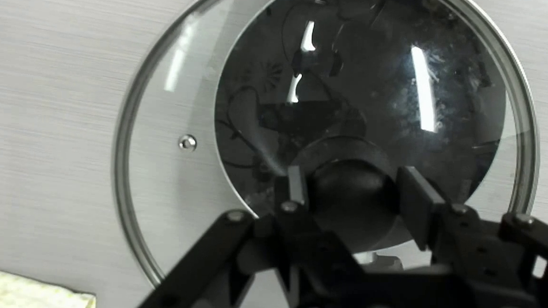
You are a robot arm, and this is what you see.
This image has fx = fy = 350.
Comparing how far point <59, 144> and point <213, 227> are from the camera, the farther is point <59, 144>.
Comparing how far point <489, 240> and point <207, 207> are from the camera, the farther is point <207, 207>.
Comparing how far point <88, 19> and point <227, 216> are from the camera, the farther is point <88, 19>.
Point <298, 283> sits 0.103 m from the camera.
